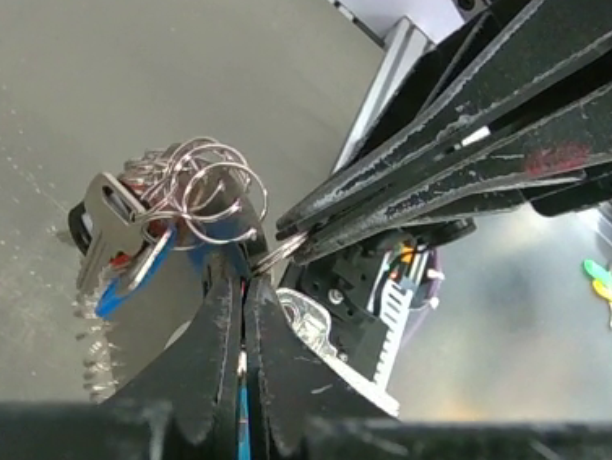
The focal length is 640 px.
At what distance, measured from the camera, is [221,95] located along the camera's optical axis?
57.8cm

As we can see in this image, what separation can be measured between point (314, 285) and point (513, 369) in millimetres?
261

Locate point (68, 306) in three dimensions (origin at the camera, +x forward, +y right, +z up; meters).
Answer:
(0.430, -0.165, -0.053)

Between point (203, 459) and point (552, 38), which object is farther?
point (552, 38)

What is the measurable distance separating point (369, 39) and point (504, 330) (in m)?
0.355

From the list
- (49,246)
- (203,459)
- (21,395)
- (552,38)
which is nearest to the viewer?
(203,459)

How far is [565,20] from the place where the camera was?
0.130 m

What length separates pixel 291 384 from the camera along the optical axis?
0.282ft

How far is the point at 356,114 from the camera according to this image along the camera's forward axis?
678mm

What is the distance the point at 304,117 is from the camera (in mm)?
631

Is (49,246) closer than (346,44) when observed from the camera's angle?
Yes

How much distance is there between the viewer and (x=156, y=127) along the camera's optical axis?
20.62 inches

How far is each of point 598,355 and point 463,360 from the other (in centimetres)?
23.1

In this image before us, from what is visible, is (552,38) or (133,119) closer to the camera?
(552,38)

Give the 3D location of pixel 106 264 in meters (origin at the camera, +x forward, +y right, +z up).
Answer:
(0.150, -0.048, -0.008)

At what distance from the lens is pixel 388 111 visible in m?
0.177

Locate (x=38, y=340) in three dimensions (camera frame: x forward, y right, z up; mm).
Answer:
(410, -179, -74)

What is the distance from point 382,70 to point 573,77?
0.614m

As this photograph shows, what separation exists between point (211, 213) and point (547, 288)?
0.695 m

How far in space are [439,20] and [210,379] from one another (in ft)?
2.495

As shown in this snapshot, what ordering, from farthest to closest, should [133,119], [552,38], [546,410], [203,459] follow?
[546,410], [133,119], [552,38], [203,459]

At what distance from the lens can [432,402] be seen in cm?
60.0

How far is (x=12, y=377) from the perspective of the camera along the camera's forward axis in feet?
1.289
